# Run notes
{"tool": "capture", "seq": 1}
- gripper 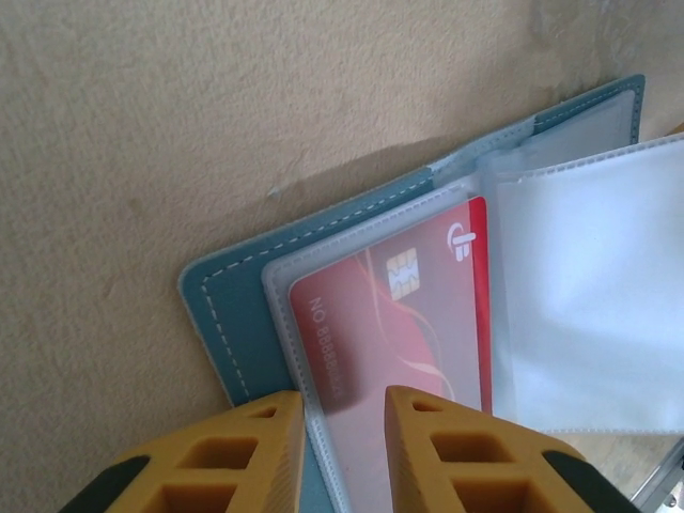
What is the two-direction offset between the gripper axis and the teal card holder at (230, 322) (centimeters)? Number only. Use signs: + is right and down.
(-2.2, -2.4)
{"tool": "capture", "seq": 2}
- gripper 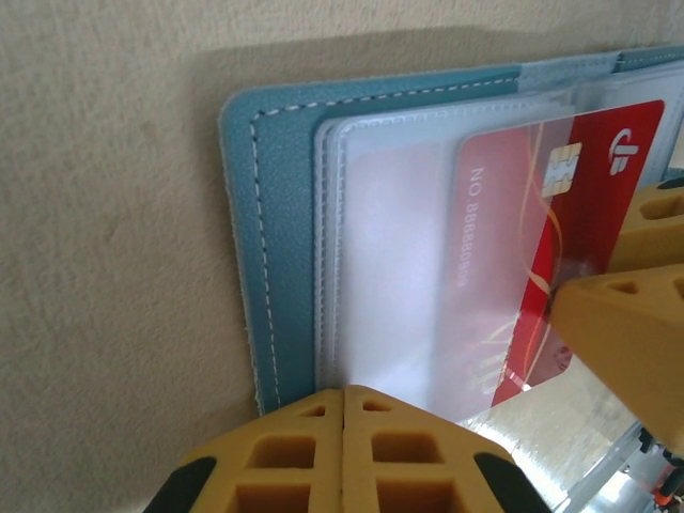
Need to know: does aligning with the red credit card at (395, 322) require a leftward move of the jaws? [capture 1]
No.
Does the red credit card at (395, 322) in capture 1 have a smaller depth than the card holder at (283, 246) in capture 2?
No.
